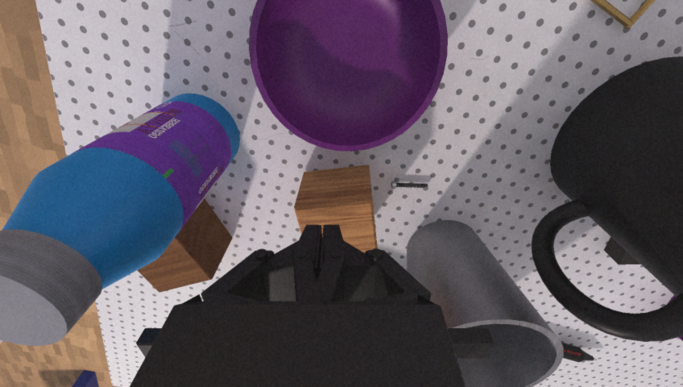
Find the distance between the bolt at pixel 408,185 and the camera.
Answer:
18.3cm
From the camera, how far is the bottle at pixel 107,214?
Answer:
8.9cm
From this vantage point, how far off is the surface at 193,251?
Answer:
17.4cm
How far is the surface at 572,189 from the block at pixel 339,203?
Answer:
12.4cm
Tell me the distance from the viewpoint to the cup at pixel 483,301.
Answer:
13.6cm
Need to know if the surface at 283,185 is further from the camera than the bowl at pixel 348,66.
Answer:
Yes
